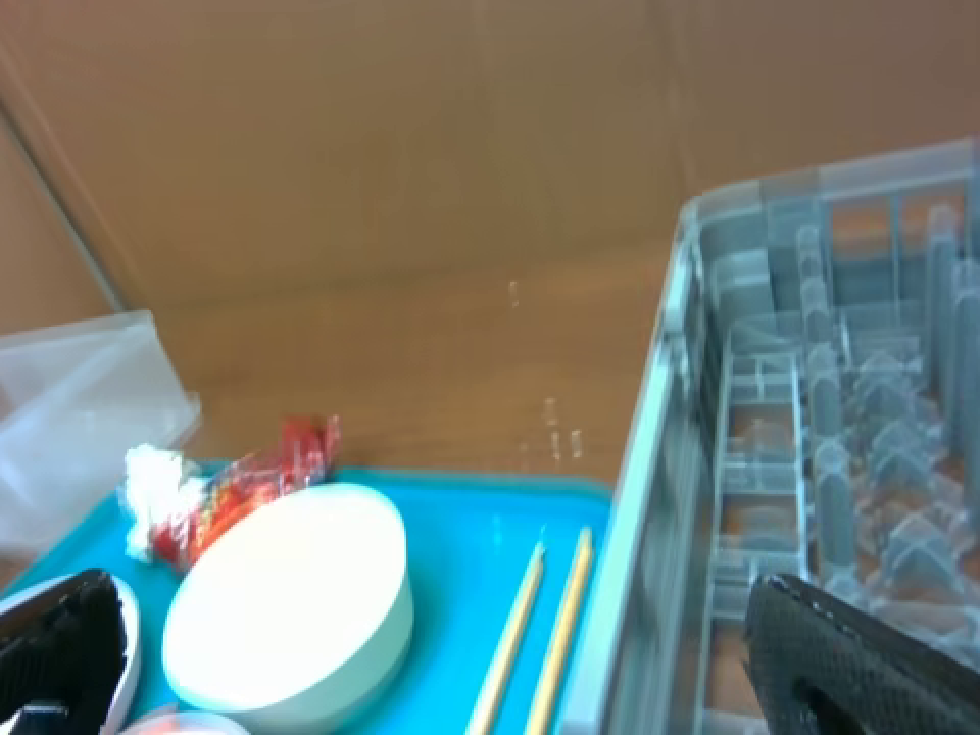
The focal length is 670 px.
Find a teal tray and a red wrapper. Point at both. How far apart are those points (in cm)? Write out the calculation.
Teal tray: pixel (478, 519), depth ~ 36.7 cm
Red wrapper: pixel (270, 472), depth ~ 43.0 cm
Gap in the image plane ~ 13.2 cm
Depth gap = 43.0 - 36.7 = 6.3 cm
Straight-line distance = sqrt(gap in the image plane**2 + depth gap**2) = sqrt(13.2**2 + 6.3**2) = 14.6 cm
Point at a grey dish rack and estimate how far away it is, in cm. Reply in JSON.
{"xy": [883, 256], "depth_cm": 36.1}
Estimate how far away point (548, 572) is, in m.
0.320
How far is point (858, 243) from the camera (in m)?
0.362
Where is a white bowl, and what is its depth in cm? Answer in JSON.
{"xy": [288, 625], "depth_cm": 32.3}
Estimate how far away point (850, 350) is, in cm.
36.2
